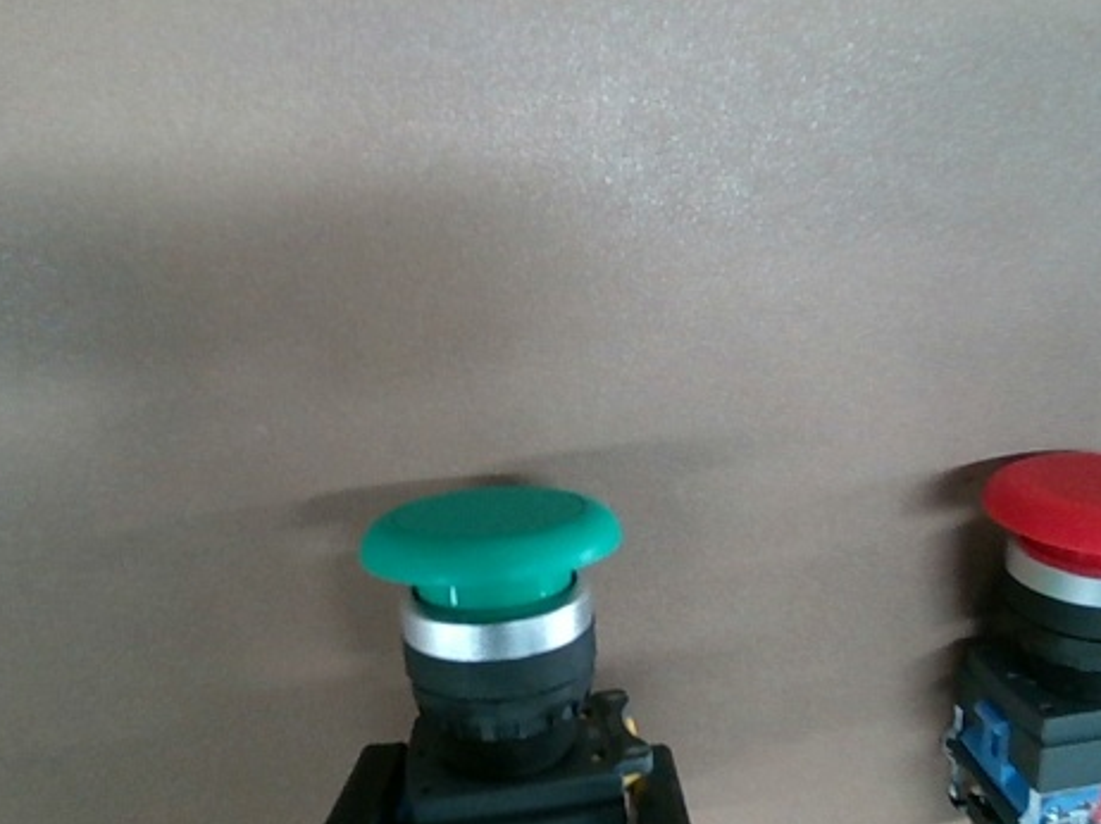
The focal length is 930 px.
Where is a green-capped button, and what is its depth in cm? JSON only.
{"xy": [489, 553], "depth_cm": 13.2}
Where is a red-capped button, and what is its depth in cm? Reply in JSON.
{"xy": [1092, 513], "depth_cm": 15.4}
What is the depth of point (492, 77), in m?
0.146
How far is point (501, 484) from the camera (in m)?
0.164
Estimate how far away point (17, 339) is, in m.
0.147
